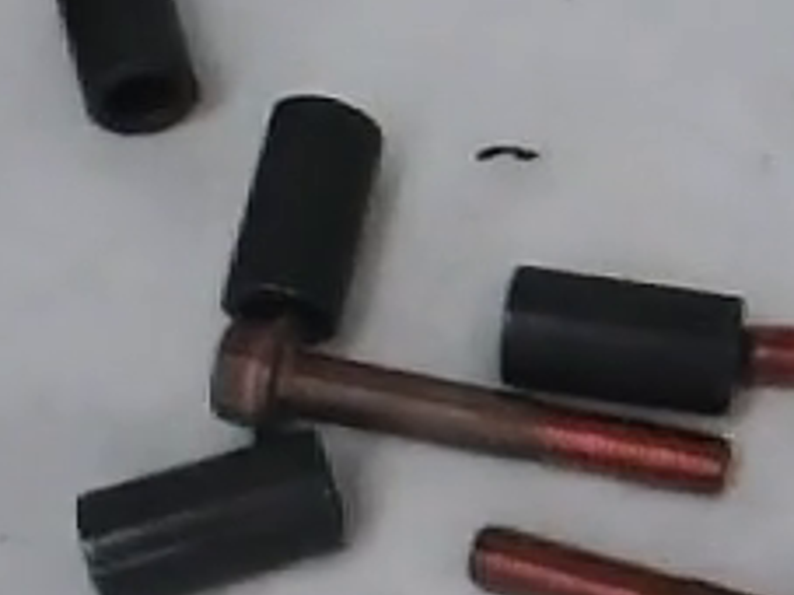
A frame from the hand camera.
how wide would u say the loose sleeves is
[inches] Just the number. 0.7
Report the depth value at the loose sleeves. [inches] Just the number. 9.0
How big is the loose sleeves along its longest side? [inches] Just the number. 1.3
